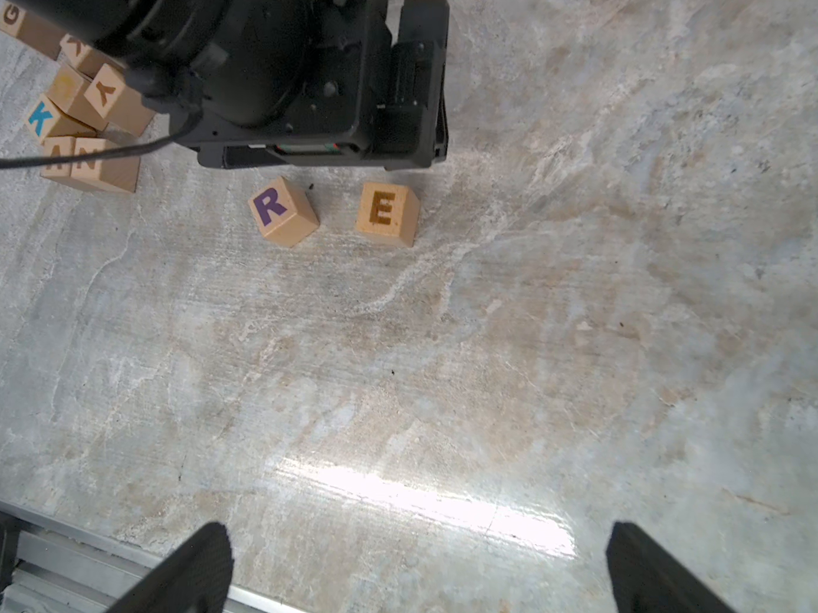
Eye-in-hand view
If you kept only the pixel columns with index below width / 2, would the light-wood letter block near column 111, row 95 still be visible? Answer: yes
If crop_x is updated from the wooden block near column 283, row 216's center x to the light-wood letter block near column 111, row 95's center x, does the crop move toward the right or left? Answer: left
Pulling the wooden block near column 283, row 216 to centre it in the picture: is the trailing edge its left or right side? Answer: left
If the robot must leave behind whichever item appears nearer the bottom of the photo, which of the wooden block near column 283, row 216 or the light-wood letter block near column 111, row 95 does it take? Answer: the light-wood letter block
